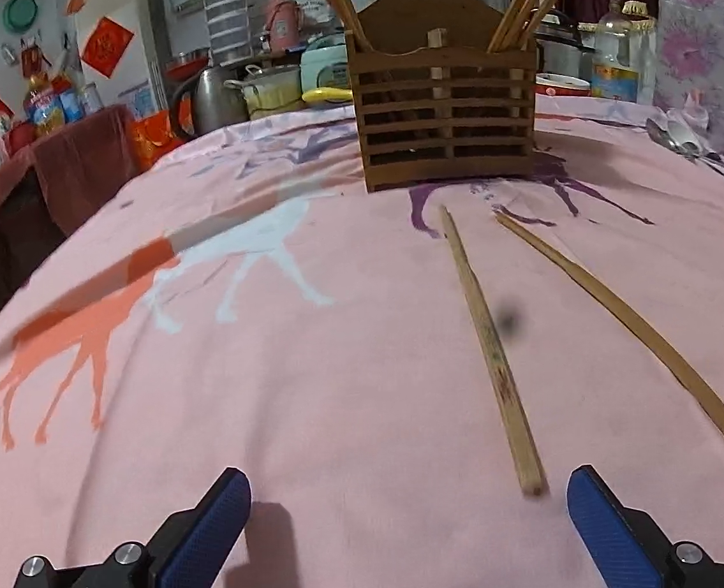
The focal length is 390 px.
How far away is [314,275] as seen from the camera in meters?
0.22

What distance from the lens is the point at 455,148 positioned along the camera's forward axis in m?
0.30

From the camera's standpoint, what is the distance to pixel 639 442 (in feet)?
0.34

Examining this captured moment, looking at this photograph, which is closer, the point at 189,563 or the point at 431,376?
the point at 189,563

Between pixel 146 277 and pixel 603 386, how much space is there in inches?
11.50

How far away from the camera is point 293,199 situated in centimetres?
32.3

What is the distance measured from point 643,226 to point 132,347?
0.34 meters

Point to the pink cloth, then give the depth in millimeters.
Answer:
[343, 342], 170 millimeters

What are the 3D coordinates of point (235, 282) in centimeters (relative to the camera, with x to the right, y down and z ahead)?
(-7.6, -0.8, 22.8)

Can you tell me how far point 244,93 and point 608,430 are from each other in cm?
109.0

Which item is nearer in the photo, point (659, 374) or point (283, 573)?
point (283, 573)

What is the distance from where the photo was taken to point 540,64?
2.590ft

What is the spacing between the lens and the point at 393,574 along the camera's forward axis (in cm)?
8.6

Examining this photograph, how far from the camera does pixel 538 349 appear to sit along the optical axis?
0.15m

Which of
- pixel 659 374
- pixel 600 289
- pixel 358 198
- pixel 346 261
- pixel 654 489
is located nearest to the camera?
pixel 654 489

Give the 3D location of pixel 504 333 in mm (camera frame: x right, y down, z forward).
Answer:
(60, 16, 159)

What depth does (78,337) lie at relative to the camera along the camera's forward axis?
0.22 metres

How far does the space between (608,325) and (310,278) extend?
6.12 inches
